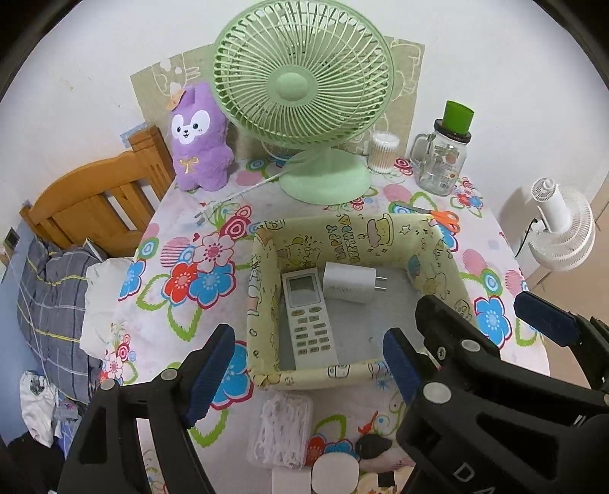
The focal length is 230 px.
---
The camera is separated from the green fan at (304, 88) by 19.0 centimetres.
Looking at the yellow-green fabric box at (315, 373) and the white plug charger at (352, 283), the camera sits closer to the yellow-green fabric box.
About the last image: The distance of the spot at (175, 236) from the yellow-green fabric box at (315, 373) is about 34.4 centimetres.
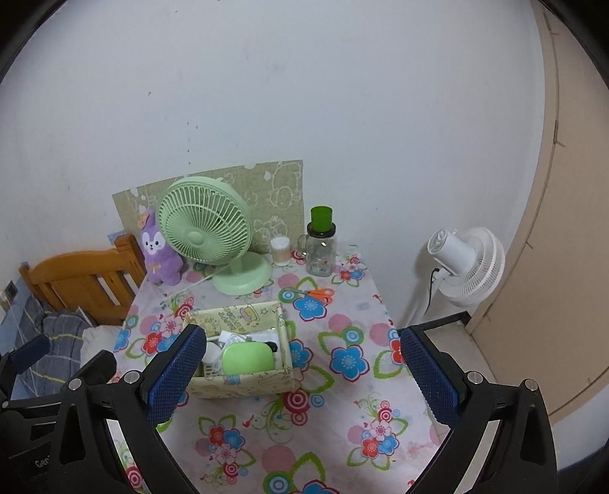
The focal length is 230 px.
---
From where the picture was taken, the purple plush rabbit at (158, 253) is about 57.6 centimetres away.
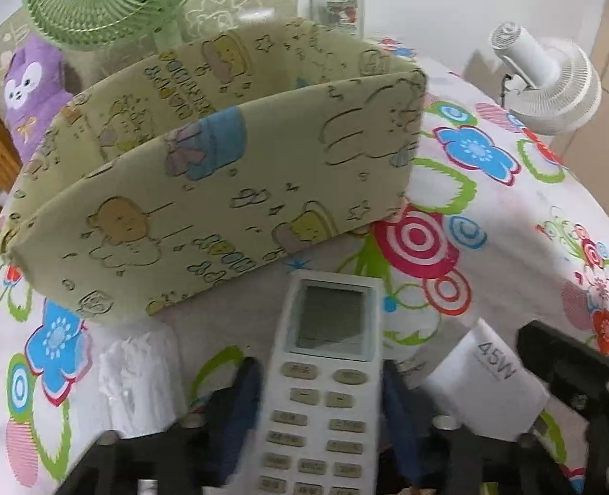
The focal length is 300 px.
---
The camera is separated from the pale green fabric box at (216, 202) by 11.0 centimetres.
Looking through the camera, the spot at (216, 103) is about 21.2 centimetres away.
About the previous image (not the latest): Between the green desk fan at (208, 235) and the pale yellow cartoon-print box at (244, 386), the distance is 28.5 centimetres.
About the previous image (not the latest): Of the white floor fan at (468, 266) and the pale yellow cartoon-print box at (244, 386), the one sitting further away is the white floor fan.
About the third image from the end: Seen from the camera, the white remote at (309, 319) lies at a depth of 24.7 centimetres.
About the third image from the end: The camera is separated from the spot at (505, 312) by 25.8 centimetres.
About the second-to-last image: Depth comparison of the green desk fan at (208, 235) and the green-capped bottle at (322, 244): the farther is the green-capped bottle.
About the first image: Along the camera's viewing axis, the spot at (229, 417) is 21.3 centimetres out.
